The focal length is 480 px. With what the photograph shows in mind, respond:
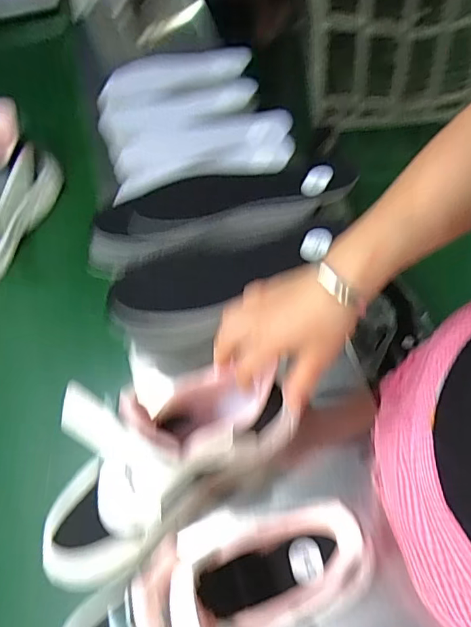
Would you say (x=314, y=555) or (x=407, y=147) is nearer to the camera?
(x=314, y=555)

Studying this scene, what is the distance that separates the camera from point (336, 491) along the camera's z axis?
1.753 feet

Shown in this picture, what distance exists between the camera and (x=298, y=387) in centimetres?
36.3

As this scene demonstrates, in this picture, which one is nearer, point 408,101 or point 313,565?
point 313,565

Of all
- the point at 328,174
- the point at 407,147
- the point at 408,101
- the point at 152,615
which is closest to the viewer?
the point at 152,615

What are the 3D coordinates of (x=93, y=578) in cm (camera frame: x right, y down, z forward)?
(-11.7, 22.3, 39.1)

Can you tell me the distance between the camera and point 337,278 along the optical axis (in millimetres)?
344

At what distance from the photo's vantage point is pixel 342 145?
1.669m

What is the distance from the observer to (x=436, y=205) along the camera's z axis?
13.67 inches

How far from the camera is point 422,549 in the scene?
33.2 cm

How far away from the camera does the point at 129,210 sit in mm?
538

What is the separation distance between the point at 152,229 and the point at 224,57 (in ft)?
1.243

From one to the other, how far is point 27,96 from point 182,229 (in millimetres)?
792

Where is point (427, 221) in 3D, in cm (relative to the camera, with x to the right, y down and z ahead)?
(14.3, -6.6, 34.8)

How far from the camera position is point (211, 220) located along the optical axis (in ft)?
1.681

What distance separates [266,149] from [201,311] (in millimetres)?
284

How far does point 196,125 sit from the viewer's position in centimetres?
68.7

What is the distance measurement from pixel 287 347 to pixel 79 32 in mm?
916

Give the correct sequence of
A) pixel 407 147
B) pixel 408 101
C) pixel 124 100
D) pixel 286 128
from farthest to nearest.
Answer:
pixel 407 147, pixel 408 101, pixel 124 100, pixel 286 128

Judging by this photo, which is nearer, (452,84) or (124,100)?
(124,100)

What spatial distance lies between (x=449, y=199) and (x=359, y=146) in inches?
57.25

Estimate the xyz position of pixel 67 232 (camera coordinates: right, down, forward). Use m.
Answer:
(-0.239, -0.113, 0.738)

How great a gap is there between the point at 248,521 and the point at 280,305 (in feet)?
0.926
